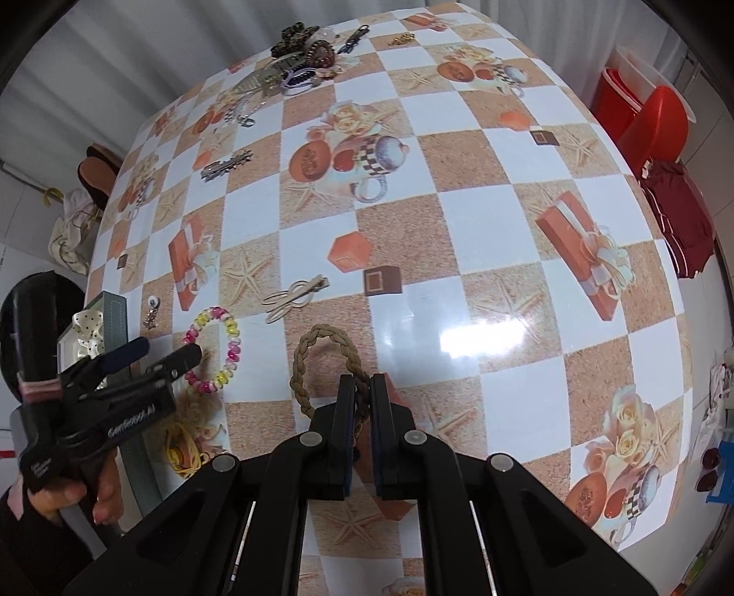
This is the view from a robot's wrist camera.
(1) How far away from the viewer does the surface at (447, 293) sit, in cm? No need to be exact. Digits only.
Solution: 18
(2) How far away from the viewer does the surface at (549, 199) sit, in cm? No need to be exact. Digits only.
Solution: 17
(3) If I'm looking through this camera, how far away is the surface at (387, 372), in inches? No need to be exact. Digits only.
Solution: 7
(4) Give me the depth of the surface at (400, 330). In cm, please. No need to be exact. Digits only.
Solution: 18
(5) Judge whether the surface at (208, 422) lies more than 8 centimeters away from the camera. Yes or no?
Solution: Yes.
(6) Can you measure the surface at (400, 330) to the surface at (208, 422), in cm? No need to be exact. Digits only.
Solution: 17
